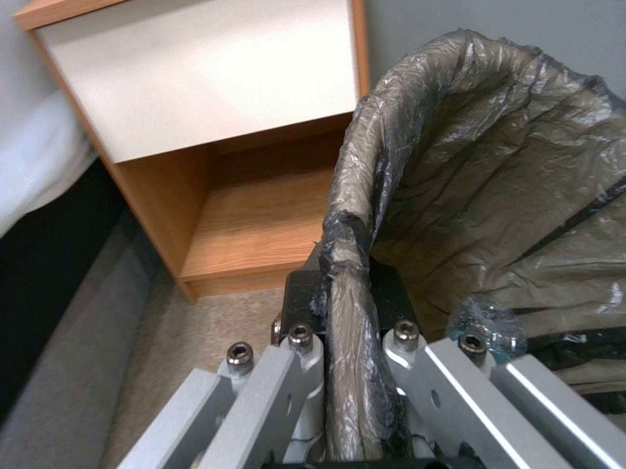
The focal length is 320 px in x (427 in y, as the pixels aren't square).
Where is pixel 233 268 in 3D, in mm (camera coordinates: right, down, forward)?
(-149, 47, 596)

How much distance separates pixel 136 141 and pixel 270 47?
22.6cm

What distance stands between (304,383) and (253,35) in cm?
34.9

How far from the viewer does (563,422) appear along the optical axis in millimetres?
69

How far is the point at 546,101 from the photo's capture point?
165mm

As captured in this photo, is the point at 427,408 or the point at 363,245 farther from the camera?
the point at 363,245

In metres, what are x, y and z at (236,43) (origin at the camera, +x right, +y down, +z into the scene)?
(-0.090, -0.169, 0.374)

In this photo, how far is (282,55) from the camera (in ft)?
1.242

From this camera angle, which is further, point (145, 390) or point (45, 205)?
point (145, 390)

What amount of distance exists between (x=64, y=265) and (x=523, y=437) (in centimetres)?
56.4

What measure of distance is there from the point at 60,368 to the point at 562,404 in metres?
0.590

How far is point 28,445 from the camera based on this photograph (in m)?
0.409

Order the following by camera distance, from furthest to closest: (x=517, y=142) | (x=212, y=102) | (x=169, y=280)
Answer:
(x=169, y=280) > (x=212, y=102) > (x=517, y=142)

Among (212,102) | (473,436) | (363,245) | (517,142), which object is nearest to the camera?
(473,436)

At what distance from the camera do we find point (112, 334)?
0.571m

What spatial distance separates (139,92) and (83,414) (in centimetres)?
38.4

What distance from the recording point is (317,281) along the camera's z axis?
122 mm

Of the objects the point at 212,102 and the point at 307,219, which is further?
the point at 307,219

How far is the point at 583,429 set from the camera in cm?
6.7

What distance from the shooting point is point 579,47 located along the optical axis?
540mm

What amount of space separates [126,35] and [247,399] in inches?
16.38

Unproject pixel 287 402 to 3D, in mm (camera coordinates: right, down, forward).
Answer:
(-7, 34, 85)

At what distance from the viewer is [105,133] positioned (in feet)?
1.461
